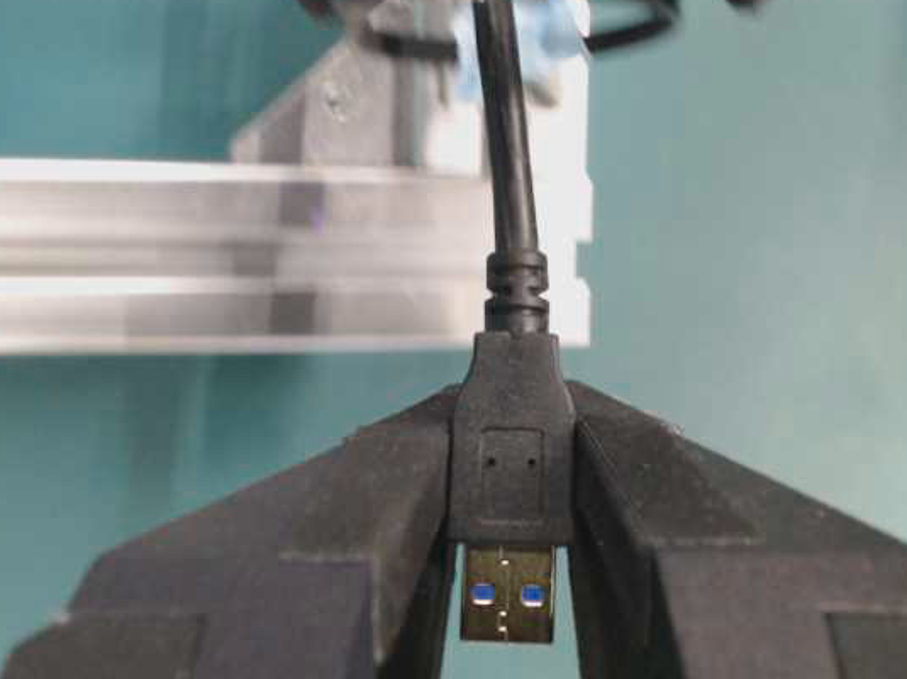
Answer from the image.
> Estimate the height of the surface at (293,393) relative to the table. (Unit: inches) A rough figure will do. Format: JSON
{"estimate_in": 0}
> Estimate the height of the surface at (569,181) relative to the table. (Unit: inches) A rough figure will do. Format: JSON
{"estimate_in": 1}
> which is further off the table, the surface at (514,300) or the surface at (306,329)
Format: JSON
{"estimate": "surface at (514,300)"}
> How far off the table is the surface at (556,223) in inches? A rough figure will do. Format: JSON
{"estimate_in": 1}
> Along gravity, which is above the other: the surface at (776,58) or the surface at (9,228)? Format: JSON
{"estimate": "surface at (9,228)"}
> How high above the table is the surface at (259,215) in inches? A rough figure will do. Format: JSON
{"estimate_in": 1}
